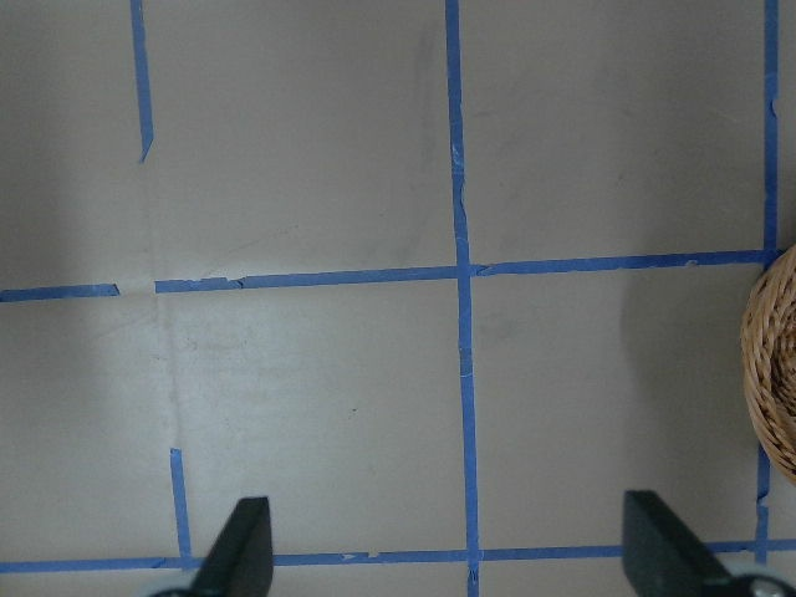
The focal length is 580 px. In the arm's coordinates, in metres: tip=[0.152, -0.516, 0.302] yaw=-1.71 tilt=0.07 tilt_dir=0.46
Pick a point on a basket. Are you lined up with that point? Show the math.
Basket: pixel (769, 317)
Spot straight below the gripper: (433, 351)
Gap right in the picture ~ 0.220 m
Gap up in the picture ~ 0.030 m
Picture right, in the arm's axes = (cos(yaw), sin(yaw)) = (cos(-1.71), sin(-1.71)) = (-0.139, -0.990)
Picture up, in the arm's axes = (-sin(yaw), cos(yaw)) = (0.990, -0.139)
Move = gap right * picture right + gap up * picture up = 0.220 * (-0.139, -0.990) + 0.030 * (0.990, -0.139) = (-0.001, -0.222) m
New position = tip + move = (0.152, -0.516) + (-0.001, -0.222) = (0.151, -0.738) m
Length of the move = sqrt((-0.001)**2 + (-0.222)**2) = 0.222 m
Lined up (within 0.02 m)? 0.222 >= 0.02, so no
